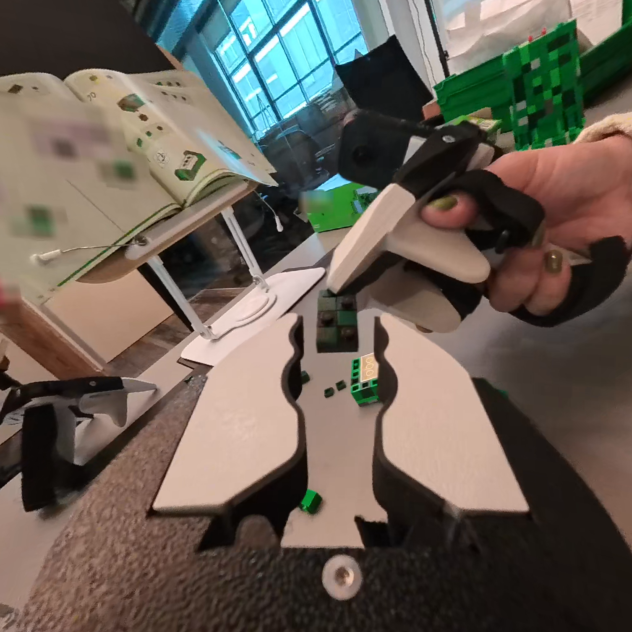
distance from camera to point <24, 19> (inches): 16.4
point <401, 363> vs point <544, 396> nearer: point <401, 363>
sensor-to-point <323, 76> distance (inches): 187.0
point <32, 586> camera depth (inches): 10.6
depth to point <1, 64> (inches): 15.2
